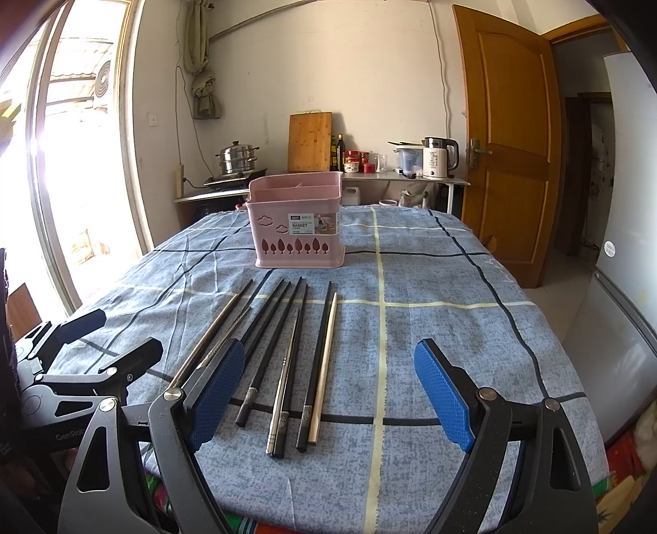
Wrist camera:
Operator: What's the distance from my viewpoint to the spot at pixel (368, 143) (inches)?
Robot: Around 62.1 in.
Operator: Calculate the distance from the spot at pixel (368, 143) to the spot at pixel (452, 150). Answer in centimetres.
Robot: Around 63.7 cm.
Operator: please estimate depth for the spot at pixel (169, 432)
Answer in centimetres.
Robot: Around 5.0 cm.
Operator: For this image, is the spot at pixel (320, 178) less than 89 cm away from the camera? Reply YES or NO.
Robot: YES.
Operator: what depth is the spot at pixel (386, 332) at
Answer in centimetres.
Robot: Around 25.8 cm.
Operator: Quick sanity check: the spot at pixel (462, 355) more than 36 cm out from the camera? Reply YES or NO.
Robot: NO.
